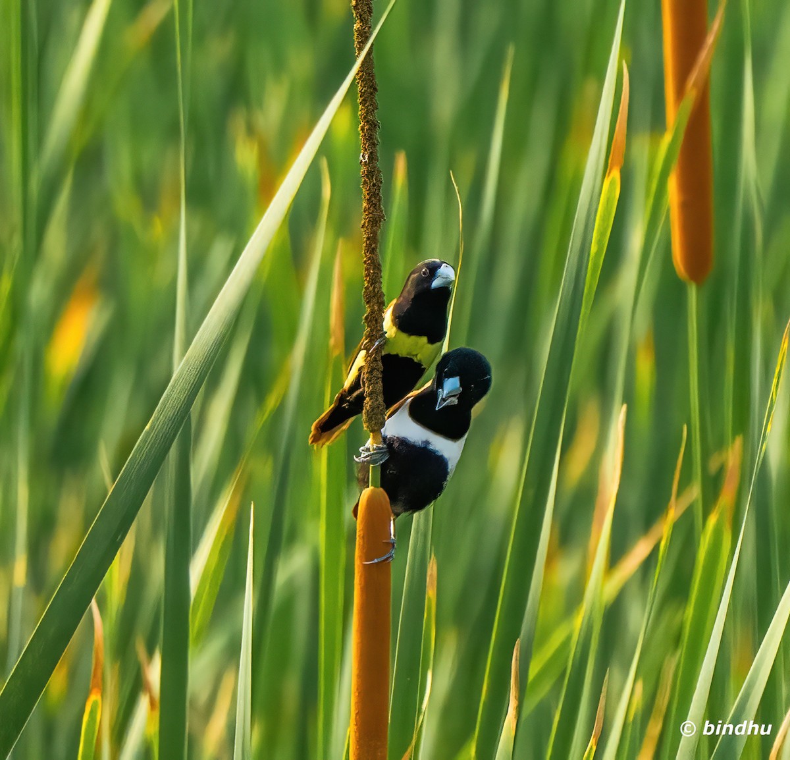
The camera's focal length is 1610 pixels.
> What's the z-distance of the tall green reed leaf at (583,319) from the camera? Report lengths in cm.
~78.6 cm
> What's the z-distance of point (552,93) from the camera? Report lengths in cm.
~112.6 cm
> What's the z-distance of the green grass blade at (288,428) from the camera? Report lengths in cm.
~89.5 cm
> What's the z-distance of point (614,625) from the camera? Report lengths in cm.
~105.2 cm
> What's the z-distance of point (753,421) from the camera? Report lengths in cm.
~92.8 cm
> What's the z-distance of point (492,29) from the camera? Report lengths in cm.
~110.2 cm
